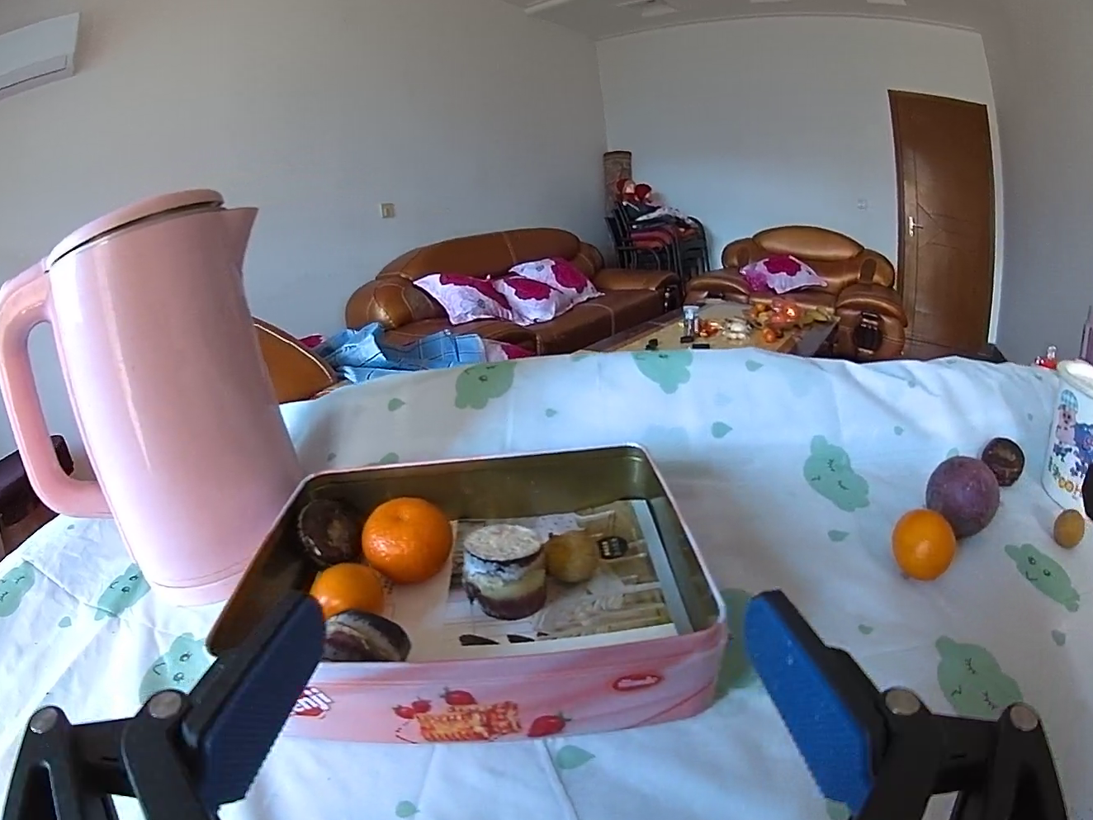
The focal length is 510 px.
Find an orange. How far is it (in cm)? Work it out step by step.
Location: (407, 533)
Edge pixels: (407, 497), (407, 583)
Apparent size = 583 - 497 = 86 px
Physical size ≈ 4.4 cm
Depth = focal length · physical size / apparent size = 510 · 4.4 / 86 = 26.1 cm
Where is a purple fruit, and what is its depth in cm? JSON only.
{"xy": [962, 484], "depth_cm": 20.8}
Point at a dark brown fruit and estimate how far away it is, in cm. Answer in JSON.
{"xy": [329, 525], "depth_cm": 25.8}
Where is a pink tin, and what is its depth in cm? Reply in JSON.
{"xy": [645, 674], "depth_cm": 15.5}
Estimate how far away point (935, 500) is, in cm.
22.7
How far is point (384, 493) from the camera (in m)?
0.291
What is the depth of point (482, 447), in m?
0.346
